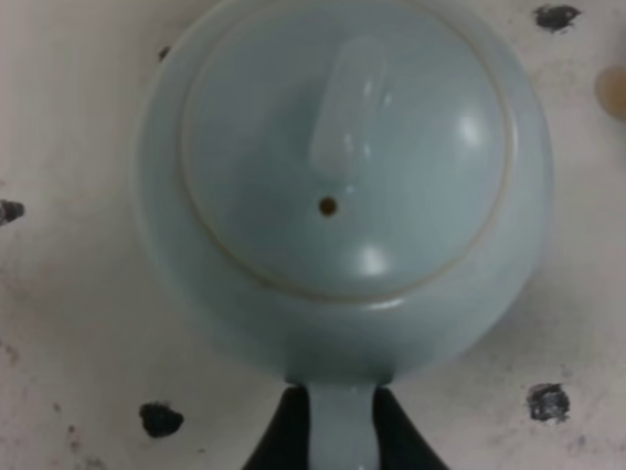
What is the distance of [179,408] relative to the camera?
18.9 cm

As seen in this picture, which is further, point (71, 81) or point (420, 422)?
point (71, 81)

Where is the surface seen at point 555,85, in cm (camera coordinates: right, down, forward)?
(6.9, -4.2, 19.1)

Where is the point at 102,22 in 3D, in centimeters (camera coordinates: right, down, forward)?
(-6.5, -6.5, 20.9)

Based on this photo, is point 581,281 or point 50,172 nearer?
point 581,281

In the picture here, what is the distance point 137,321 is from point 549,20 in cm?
14.7

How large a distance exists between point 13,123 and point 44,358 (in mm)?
72

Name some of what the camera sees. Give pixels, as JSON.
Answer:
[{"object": "teapot", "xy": [346, 174]}]

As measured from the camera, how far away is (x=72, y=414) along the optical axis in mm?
193

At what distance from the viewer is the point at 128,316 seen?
195 mm

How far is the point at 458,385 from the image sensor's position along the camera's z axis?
0.18 meters

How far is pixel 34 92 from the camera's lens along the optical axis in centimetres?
20.8

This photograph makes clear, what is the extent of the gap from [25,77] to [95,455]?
115mm

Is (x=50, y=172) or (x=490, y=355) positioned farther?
(x=50, y=172)

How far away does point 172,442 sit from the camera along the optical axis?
188 millimetres

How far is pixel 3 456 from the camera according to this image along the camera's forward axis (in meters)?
0.19

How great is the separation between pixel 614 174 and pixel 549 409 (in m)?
0.07

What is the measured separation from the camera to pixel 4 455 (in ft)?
0.63
